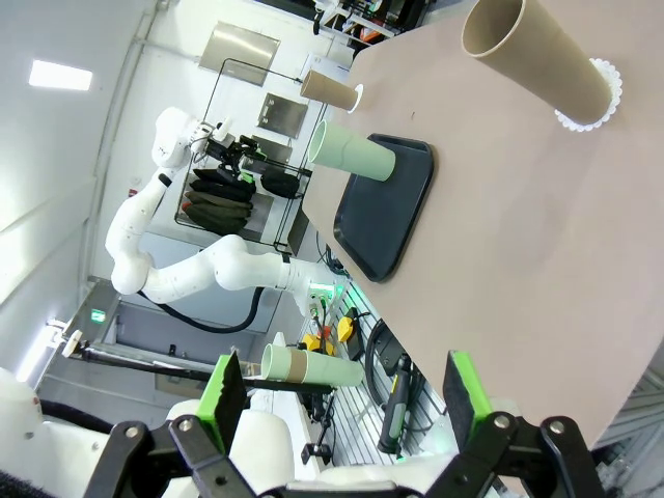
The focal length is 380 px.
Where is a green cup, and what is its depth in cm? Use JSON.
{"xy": [335, 147], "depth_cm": 66.6}
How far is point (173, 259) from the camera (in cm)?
412.5
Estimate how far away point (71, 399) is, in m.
2.566
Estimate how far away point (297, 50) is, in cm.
400.8
